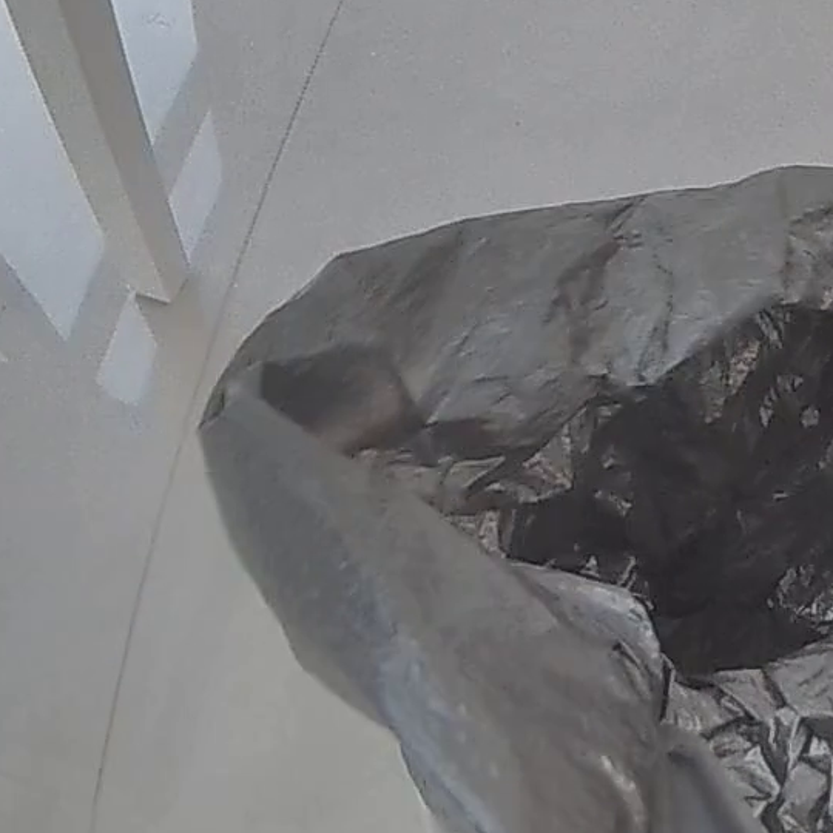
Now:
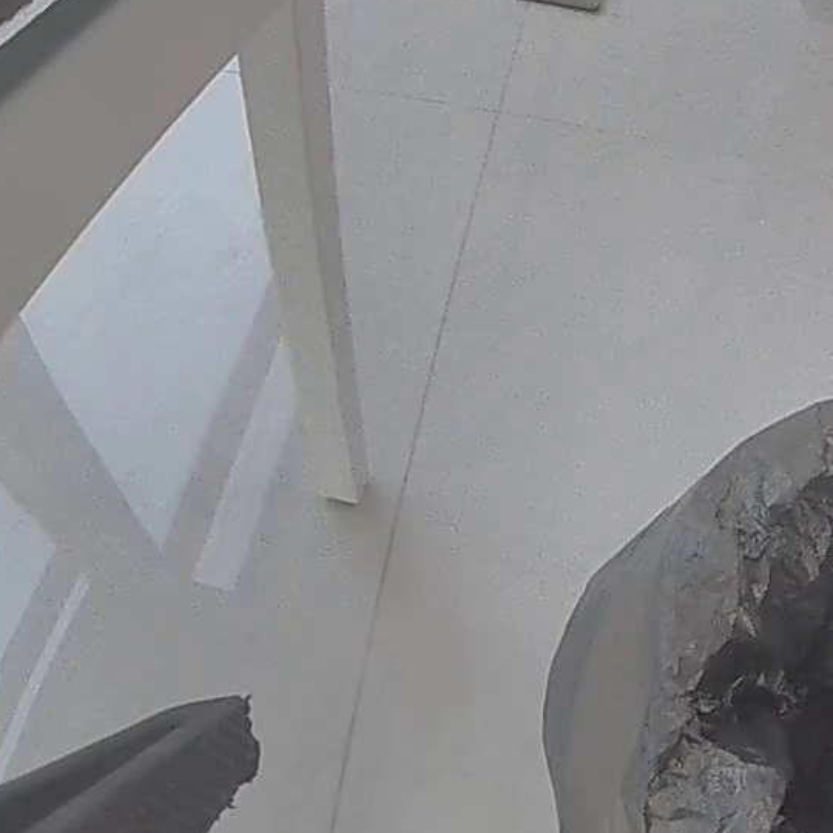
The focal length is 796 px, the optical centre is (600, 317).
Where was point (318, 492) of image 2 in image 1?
[128, 287]
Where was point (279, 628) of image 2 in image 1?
[66, 452]
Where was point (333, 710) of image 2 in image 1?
[123, 557]
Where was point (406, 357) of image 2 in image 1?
[256, 122]
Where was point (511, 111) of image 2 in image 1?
out of view
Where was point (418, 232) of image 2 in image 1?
out of view
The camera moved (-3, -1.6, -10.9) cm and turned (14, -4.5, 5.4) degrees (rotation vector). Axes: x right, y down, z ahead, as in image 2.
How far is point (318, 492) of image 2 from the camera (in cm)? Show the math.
In image 1: (128, 287)
Lens distortion: too large to triangulate
Depth by eye ~ 50.3 cm
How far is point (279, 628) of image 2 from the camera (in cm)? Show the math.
In image 1: (66, 452)
Lens distortion: too large to triangulate
Depth by eye ~ 44.1 cm
